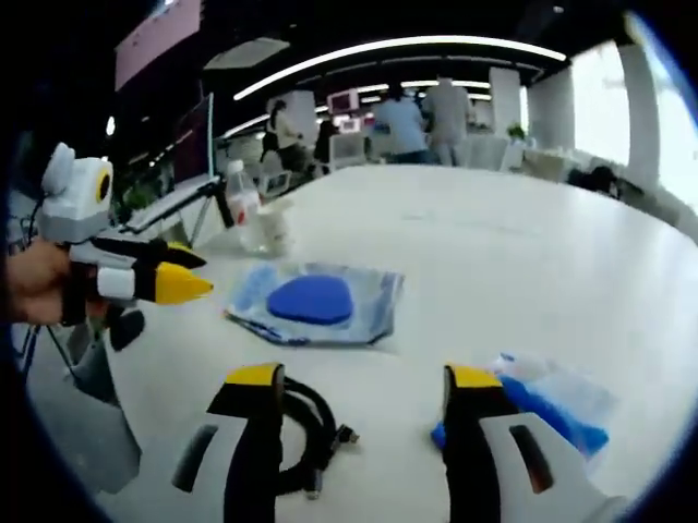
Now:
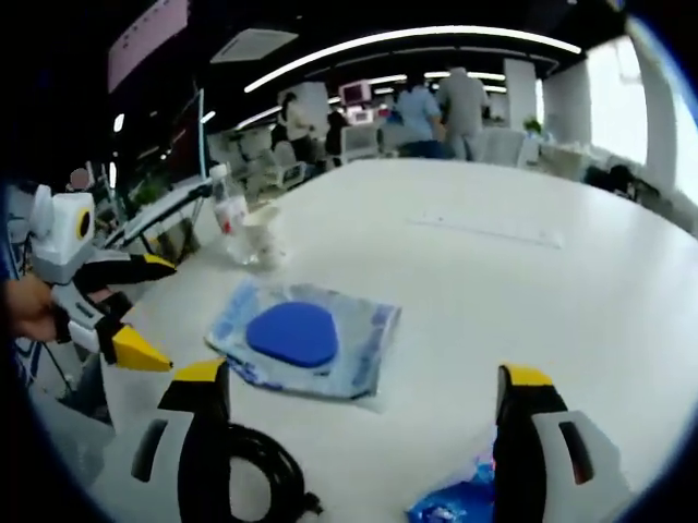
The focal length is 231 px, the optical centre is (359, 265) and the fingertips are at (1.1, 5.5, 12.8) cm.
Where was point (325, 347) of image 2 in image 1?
[341, 307]
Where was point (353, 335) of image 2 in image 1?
[367, 295]
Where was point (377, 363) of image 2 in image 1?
[390, 311]
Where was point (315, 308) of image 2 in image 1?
[330, 279]
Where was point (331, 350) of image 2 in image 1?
[347, 309]
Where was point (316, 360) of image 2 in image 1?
[335, 317]
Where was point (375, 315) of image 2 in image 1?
[382, 281]
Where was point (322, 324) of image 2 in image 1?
[337, 290]
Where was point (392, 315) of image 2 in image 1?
[397, 279]
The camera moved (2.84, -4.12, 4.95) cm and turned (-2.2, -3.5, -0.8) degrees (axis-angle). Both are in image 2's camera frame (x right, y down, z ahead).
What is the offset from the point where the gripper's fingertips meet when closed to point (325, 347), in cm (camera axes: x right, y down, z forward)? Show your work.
Match in image 1: (341, 307)
Lens distortion: too large to triangulate
Depth by eye ~ 20.5 cm
Right of the camera ~ -3.2 cm
Down from the camera ~ 7.6 cm
Offset = (right, down, depth) - fingertips = (-3.2, 7.6, 20.5) - (1.1, 5.5, 12.8) = (-4.3, 2.1, 7.7) cm
Between the fingers? no
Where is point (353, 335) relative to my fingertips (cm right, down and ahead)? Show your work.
Match in image 1: (367, 295)
Lens distortion: small
With the camera's turn undone = (367, 295) rotated by (2.2, 3.5, 0.8) degrees = (381, 286)
Disparity in y = 286 - 335 = -49 px
Pixels from centre = 286 - 265 = 21 px
Depth = (focal length * move down - pixels from centre * move ahead) / disparity = (231 * (-4.12) - 21 * 4.95) / (-49) = (-951.72 - 103.95) / (-49) = -1055.67 / (-49) = 21.5 cm
Right of the camera ~ -0.6 cm
Down from the camera ~ 6.7 cm
Offset = (right, down, depth) - fingertips = (-0.6, 6.7, 21.5) - (1.1, 5.5, 12.8) = (-1.7, 1.2, 8.7) cm
Between the fingers? no
